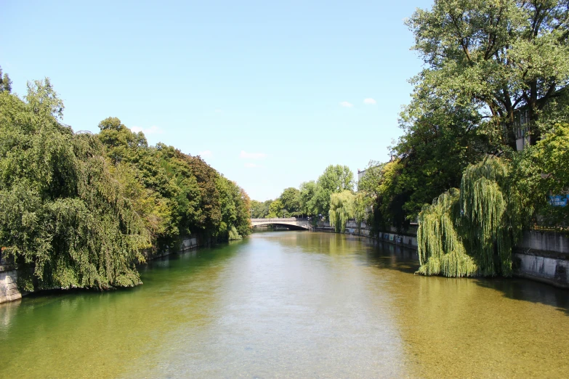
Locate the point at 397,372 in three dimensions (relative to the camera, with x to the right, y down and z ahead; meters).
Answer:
(3.20, 5.16, 12.40)

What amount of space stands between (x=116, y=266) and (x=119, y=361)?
10.8 meters

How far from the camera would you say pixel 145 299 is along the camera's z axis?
23.1 metres

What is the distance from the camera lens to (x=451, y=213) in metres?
26.5

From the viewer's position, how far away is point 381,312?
19.3 metres

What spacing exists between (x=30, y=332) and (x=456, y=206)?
2280cm

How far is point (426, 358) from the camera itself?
527 inches

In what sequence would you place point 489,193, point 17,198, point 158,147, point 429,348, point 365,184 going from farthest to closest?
point 365,184, point 158,147, point 489,193, point 17,198, point 429,348

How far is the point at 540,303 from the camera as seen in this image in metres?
19.4

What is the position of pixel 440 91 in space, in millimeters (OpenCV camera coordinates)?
(9592, -6045, 26984)

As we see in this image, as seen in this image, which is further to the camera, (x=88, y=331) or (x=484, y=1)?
(x=484, y=1)

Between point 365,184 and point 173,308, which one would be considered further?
point 365,184

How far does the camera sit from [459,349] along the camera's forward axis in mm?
14008

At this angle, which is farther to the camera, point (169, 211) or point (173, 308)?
point (169, 211)

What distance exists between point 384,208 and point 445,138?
21548 mm

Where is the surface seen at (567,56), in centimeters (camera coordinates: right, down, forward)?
(1563, -733, 2430)

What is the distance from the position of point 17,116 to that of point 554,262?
2840 centimetres

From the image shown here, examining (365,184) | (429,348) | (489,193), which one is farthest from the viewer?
(365,184)

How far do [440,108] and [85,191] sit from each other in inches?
840

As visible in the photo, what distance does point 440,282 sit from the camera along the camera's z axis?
2523cm

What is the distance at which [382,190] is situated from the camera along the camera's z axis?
165ft

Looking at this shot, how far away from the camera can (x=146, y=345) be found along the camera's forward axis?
15273 millimetres

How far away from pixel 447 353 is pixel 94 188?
18.2m
